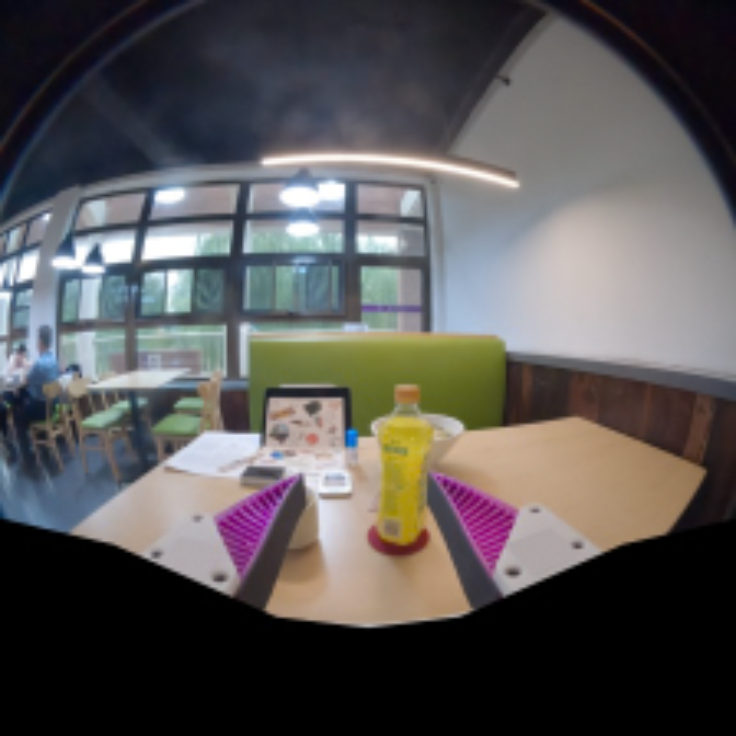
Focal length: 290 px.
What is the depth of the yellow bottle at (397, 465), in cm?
32.4
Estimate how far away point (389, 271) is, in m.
3.312
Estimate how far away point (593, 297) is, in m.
0.993
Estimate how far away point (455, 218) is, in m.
2.595
